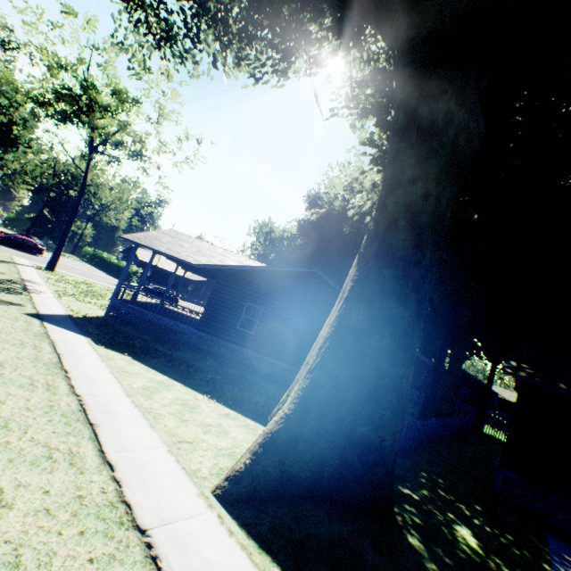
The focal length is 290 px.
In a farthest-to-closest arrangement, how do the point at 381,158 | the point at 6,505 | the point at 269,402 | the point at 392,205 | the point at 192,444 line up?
the point at 381,158 > the point at 269,402 > the point at 392,205 > the point at 192,444 > the point at 6,505

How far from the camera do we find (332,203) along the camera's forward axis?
100 feet

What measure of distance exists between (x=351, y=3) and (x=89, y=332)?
15.8 meters

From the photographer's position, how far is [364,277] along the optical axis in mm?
7062

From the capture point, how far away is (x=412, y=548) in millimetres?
5711

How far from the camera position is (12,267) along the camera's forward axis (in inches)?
783

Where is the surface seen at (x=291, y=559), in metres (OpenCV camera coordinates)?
(0.09, 4.16, 4.32)

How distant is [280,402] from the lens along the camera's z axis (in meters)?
8.23

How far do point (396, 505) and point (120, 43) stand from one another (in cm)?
2841

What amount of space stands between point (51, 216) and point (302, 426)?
81081 mm

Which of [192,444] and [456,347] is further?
[456,347]

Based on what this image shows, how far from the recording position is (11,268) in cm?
1895

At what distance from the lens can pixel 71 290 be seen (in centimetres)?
2017

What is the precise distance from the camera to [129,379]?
8.68 meters

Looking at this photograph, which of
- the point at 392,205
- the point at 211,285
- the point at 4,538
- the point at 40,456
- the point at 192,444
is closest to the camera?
the point at 4,538

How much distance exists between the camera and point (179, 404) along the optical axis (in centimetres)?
826

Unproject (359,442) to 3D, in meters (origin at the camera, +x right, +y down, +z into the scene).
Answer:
(1.63, 3.47, 6.32)

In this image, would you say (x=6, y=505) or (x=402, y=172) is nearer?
(x=6, y=505)

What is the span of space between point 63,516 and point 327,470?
4.61m

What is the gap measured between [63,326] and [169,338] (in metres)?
5.96

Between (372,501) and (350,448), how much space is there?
4.17ft

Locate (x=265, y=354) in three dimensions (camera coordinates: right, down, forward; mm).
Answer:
(-1132, 3898, 16094)

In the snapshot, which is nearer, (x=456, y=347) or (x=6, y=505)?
(x=6, y=505)
